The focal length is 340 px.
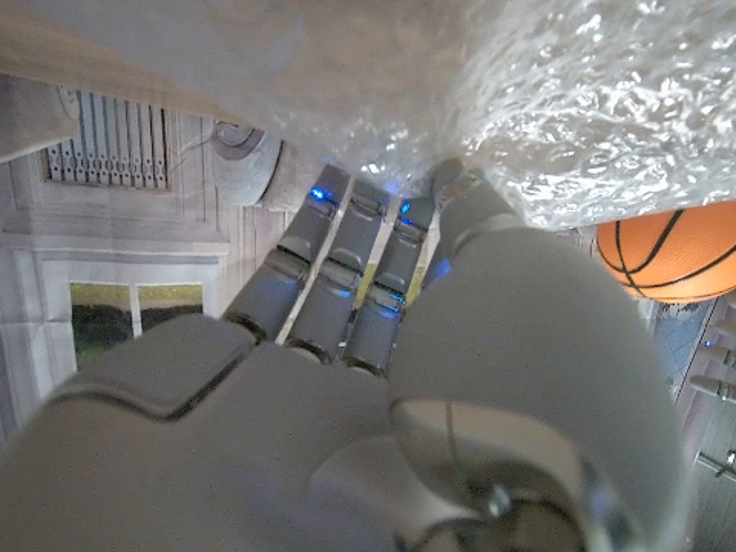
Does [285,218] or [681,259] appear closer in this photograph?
[681,259]

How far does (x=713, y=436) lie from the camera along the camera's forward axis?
1603mm

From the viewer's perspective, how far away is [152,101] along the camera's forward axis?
1.288 ft

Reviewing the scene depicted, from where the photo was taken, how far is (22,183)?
0.421 metres

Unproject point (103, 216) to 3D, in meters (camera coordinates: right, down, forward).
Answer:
(-0.344, -0.070, 0.452)

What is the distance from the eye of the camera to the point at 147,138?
1.460 feet

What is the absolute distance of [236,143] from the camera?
1.548 ft

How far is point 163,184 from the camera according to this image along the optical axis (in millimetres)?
461

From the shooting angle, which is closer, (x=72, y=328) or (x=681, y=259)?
(x=681, y=259)

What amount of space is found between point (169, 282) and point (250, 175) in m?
0.183

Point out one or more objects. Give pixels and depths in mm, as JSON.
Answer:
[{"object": "orange ball", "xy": [686, 247], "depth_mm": 256}]

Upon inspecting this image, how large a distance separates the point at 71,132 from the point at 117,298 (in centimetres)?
19.7

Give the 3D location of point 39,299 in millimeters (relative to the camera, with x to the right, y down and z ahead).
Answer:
(-430, 30, 452)

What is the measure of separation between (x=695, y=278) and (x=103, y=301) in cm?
65.2

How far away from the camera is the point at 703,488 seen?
162.8cm

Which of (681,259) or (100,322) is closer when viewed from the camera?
(681,259)

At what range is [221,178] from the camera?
478mm

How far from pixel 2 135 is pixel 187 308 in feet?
0.880
